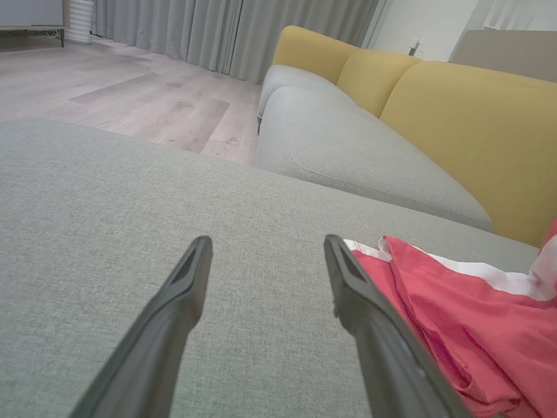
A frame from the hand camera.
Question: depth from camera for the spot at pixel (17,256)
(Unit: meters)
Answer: 0.174 m

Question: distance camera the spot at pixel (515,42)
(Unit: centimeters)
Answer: 124.3 cm

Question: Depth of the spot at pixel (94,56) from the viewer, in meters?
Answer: 2.318 m

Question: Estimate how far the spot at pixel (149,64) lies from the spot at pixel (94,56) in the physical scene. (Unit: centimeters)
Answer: 49.3 cm

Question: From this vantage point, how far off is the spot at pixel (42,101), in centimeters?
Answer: 127.7 cm

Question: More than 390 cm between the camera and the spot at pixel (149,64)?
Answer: No

